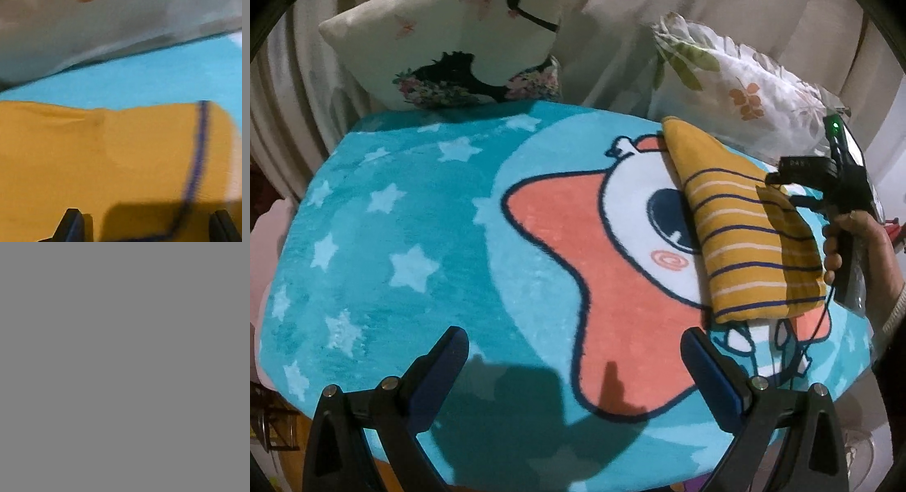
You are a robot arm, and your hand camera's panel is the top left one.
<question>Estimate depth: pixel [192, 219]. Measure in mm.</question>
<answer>115 millimeters</answer>
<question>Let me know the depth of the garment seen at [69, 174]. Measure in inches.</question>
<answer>5.8 inches</answer>
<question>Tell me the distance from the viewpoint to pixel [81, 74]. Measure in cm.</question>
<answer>23.9 centimeters</answer>
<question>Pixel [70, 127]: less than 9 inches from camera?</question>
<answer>Yes</answer>
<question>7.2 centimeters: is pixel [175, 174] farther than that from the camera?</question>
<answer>Yes</answer>
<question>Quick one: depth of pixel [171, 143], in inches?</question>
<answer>5.5 inches</answer>
